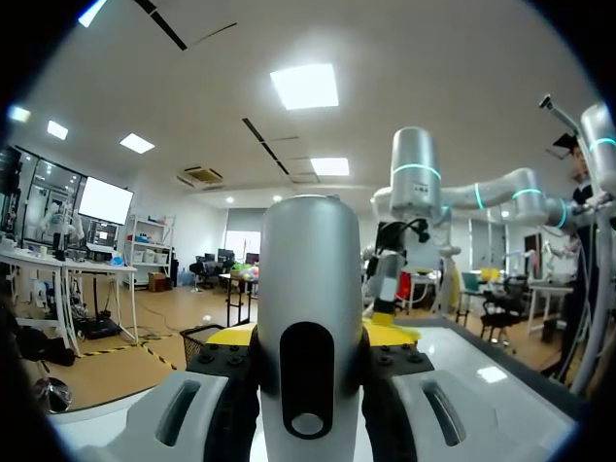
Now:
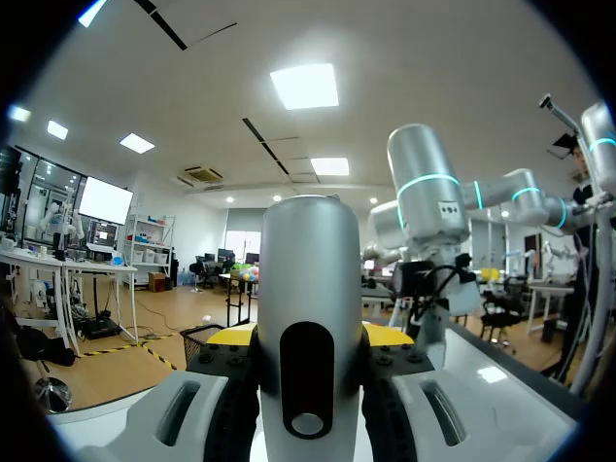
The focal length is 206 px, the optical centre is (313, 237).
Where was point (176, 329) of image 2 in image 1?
[176, 329]
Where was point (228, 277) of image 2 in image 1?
[228, 277]
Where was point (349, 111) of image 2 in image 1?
[348, 111]
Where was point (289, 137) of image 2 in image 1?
[289, 137]
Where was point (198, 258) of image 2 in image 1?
[198, 258]
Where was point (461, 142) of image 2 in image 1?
[460, 142]
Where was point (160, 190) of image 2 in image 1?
[160, 190]
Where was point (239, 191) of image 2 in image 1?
[239, 191]
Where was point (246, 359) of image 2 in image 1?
on the gripper
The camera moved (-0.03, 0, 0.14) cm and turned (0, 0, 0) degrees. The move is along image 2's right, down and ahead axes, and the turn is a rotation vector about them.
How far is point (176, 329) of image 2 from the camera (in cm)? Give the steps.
Match in image 1: (176, 329)
Lens distortion: too large to triangulate
Depth ≈ 190.3 cm
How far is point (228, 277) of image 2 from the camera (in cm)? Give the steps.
Match in image 1: (228, 277)
Lens distortion: too large to triangulate
Depth ≈ 222.0 cm
